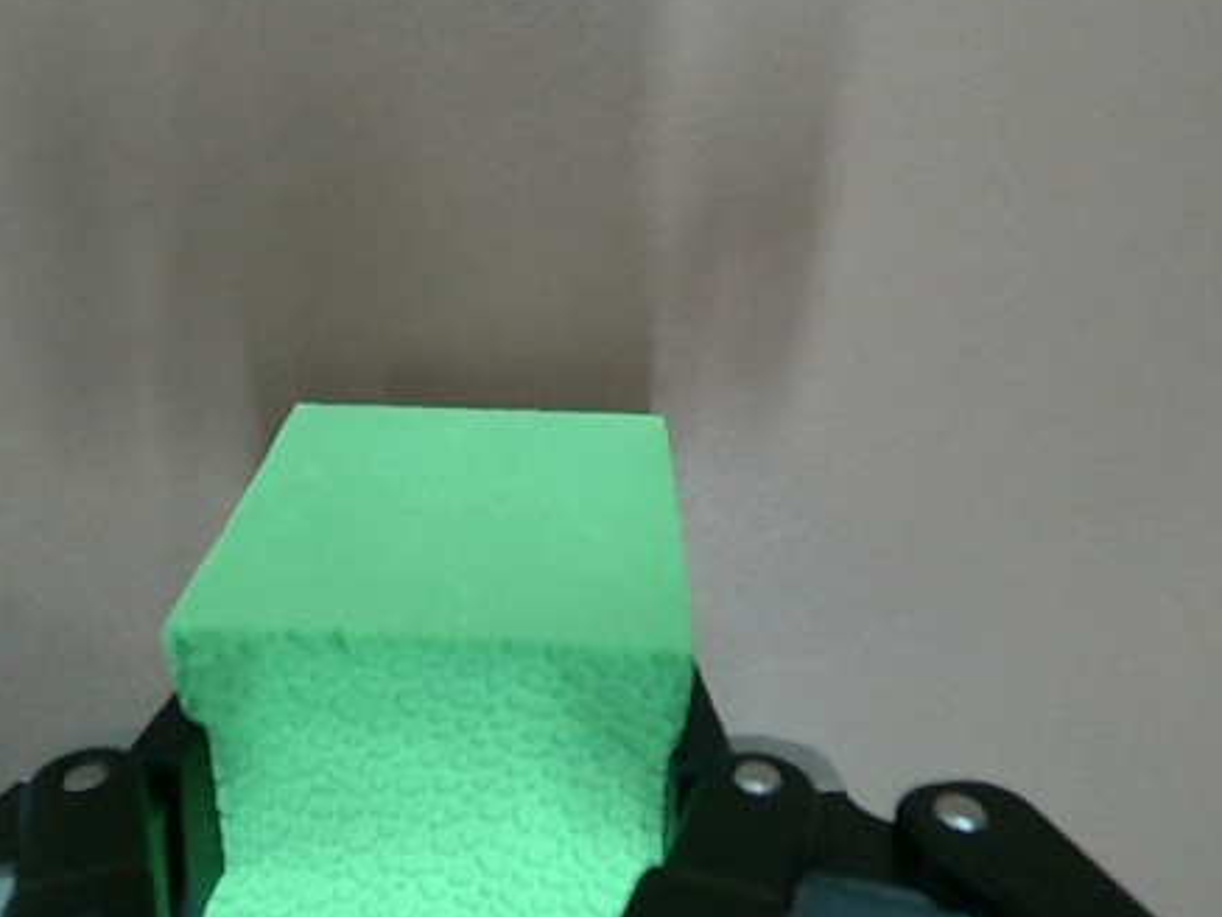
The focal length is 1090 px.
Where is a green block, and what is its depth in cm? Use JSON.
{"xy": [429, 644], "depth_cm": 11.7}
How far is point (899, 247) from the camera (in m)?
0.18
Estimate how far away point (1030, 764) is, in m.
0.20
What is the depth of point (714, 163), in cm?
17.7
